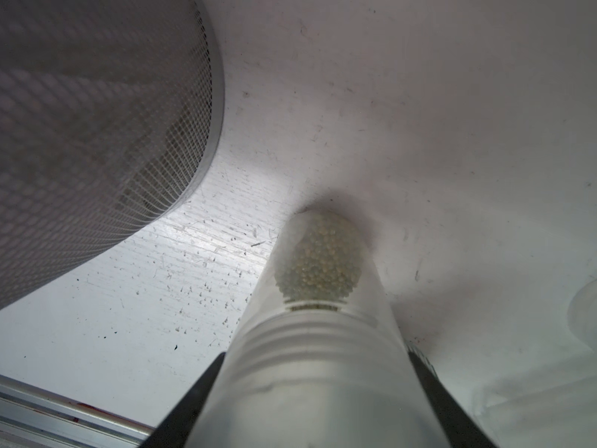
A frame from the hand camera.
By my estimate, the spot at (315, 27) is 14.9 cm from the camera.
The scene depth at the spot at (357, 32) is 14.7 cm.
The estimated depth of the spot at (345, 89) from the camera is 15.6 cm.
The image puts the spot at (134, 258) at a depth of 20.6 cm.
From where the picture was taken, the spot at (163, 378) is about 23.6 cm away.
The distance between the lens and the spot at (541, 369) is 19.1 cm.
